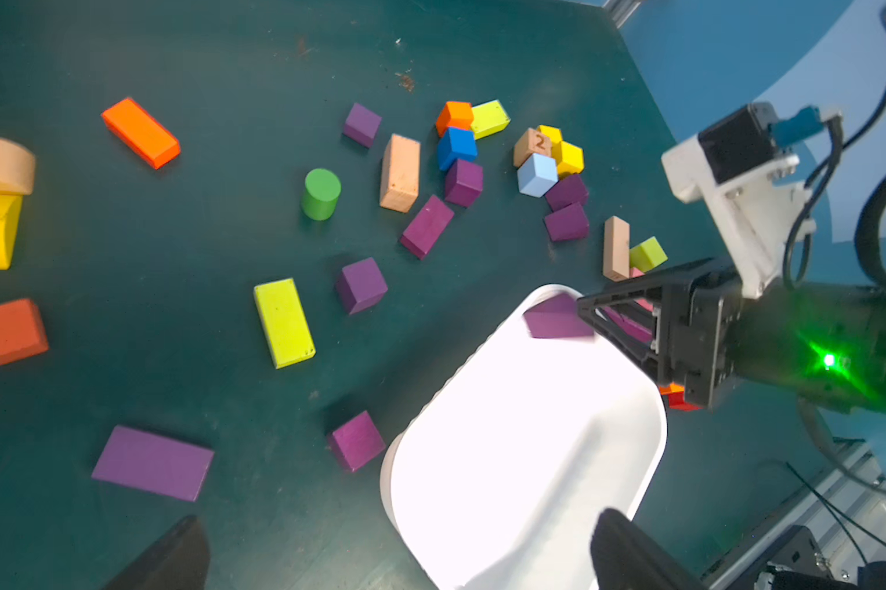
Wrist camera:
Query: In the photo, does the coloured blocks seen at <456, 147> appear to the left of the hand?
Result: No.
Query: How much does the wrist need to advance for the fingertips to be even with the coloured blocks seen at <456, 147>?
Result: About 34.8 centimeters.
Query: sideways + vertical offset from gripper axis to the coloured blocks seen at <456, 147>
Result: Right 5.9 centimeters, then up 3.7 centimeters.
